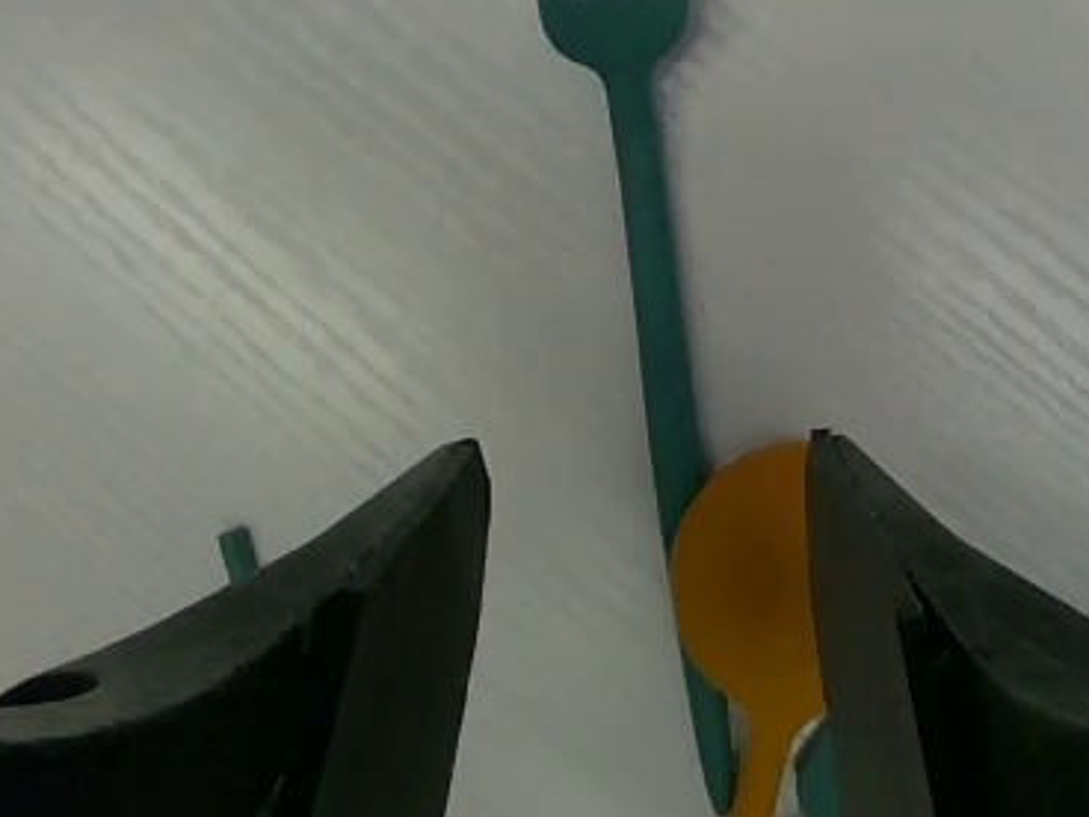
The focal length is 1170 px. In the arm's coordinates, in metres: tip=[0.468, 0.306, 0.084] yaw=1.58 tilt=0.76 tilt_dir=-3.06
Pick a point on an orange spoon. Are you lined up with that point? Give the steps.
Orange spoon: pixel (735, 566)
Spot straight below the gripper: (674, 395)
Error right in the picture ~ 0.010 m
Error up in the picture ~ -0.028 m
Picture right, in the arm's axes = (cos(yaw), sin(yaw)) = (cos(1.58), sin(1.58)) = (-0.009, 1.000)
Picture up, in the arm's axes = (-sin(yaw), cos(yaw)) = (-1.000, -0.009)
Move = error right * picture right + error up * picture up = 0.010 * (-0.009, 1.000) + (-0.028) * (-1.000, -0.009) = (0.028, 0.010) m
Target = tip + move = (0.468, 0.306) + (0.028, 0.010) = (0.496, 0.316) m
Length of the move = sqrt(0.028**2 + 0.010**2) = 0.030 m
Lined up (within 0.02 m)? 0.030 >= 0.02, so no
